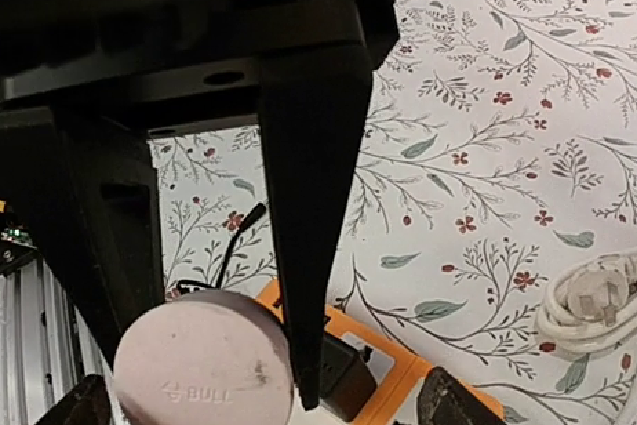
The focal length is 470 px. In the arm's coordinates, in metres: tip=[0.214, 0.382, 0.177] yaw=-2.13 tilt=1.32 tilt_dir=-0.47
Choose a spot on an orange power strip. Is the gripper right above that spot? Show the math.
Orange power strip: pixel (400, 370)
Spot straight below the gripper: (262, 395)
Error right in the picture: about 0.024 m
Error up in the picture: about 0.054 m
Picture right, in the arm's axes = (cos(yaw), sin(yaw)) = (cos(-2.13), sin(-2.13)) = (-0.531, -0.848)
Picture up, in the arm's axes = (-sin(yaw), cos(yaw)) = (0.848, -0.531)
Move = error right * picture right + error up * picture up = 0.024 * (-0.531, -0.848) + 0.054 * (0.848, -0.531) = (0.033, -0.049) m
New position = tip + move = (0.214, 0.382) + (0.033, -0.049) = (0.247, 0.333) m
Distance to move = sqrt(0.033^2 + (-0.049)^2) = 0.059 m
Lined up (within 0.02 m)? 0.059 >= 0.02, so no
